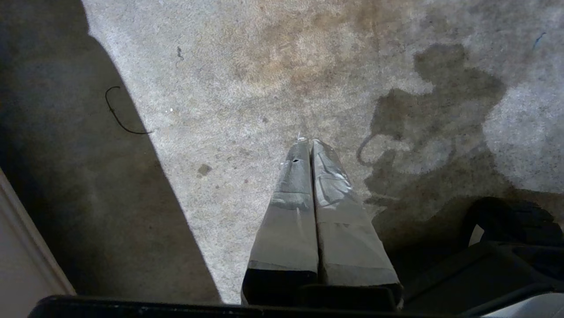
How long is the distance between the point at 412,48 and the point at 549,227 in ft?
1.00

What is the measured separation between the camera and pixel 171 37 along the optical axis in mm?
436

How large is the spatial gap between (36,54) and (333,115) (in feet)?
1.59

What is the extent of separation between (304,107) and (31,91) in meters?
0.46

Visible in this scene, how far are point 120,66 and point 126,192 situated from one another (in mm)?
219

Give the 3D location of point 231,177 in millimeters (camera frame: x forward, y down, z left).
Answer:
(498, 26, 88)

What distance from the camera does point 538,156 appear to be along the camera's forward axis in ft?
1.50

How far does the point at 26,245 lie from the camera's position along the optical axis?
0.37m

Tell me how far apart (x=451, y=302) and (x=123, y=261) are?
22.30 inches

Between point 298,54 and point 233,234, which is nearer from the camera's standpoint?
point 298,54

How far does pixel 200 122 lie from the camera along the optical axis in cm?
47.2

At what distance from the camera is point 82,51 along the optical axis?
17.69 inches

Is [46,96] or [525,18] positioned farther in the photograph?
[46,96]

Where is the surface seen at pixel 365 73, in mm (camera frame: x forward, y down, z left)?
(435, -137, -128)

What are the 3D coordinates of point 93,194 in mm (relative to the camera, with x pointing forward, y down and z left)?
(526, 58, 349)

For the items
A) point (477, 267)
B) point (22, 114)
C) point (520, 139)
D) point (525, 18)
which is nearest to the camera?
point (477, 267)

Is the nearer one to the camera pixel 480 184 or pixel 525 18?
pixel 525 18

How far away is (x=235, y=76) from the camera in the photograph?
447 mm

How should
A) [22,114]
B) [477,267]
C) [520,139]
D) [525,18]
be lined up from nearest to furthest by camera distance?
[477,267], [525,18], [520,139], [22,114]

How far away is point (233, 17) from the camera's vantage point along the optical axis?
1.387ft

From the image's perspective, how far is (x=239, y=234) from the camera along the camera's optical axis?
20.94 inches

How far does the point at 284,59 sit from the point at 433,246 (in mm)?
420

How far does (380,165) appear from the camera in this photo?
477 mm
